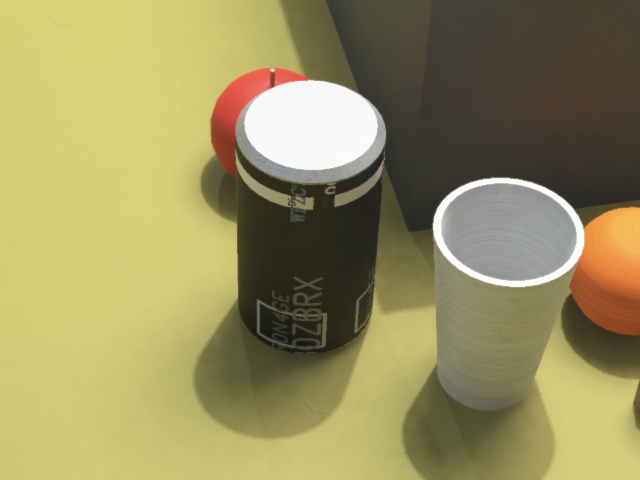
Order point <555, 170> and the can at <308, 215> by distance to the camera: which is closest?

the can at <308, 215>

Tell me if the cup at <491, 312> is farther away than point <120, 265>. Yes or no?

no

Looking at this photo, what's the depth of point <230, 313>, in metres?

~0.761 meters

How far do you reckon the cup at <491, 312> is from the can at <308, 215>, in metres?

~0.089 meters

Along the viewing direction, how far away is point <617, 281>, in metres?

~0.721 meters

